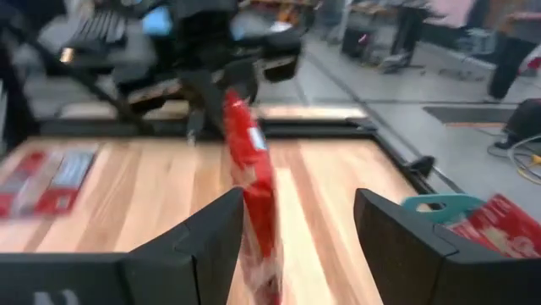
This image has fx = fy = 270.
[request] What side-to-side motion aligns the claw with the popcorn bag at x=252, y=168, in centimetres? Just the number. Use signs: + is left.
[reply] 2.2
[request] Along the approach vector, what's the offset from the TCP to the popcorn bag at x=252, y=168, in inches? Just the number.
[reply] 1.1
